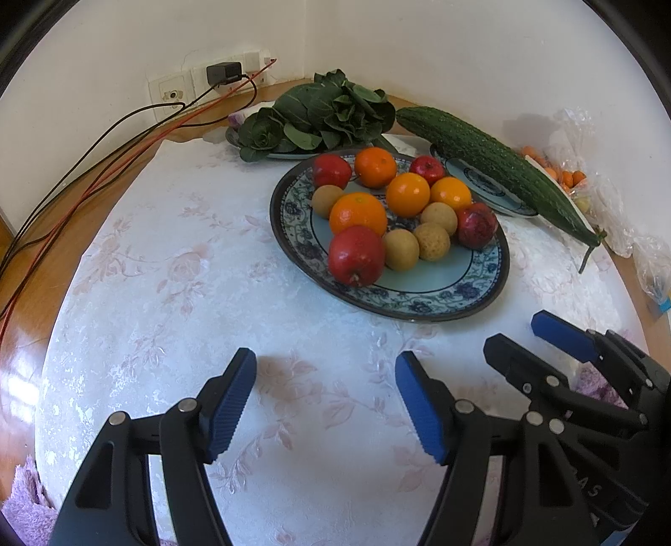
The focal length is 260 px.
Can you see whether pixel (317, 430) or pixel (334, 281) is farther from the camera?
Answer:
Pixel (334, 281) sits farther back.
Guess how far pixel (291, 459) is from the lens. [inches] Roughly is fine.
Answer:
It's roughly 4 inches from the lens.
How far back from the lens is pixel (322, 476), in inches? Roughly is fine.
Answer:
About 3 inches.
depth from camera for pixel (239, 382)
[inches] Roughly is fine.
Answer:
Close to 4 inches.
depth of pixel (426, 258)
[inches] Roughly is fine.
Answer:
Close to 6 inches.
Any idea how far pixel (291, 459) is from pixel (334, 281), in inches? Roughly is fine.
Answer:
4 inches
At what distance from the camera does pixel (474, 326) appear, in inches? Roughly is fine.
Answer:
About 6 inches.
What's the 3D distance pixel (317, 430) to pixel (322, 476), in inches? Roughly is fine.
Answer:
It comes to 1 inch.
